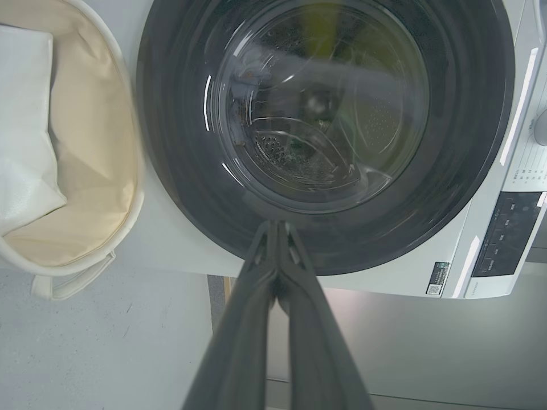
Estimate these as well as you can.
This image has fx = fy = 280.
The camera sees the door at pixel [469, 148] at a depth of 13.1 in.
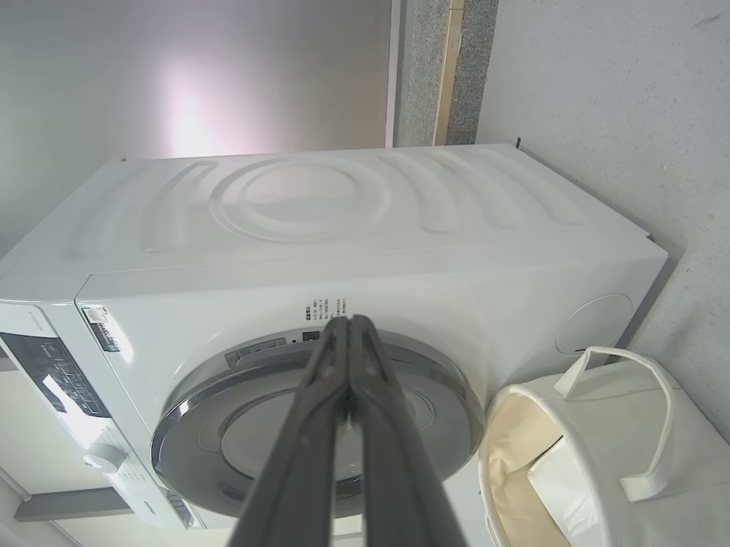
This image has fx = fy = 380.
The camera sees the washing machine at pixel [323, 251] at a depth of 17.7 in.
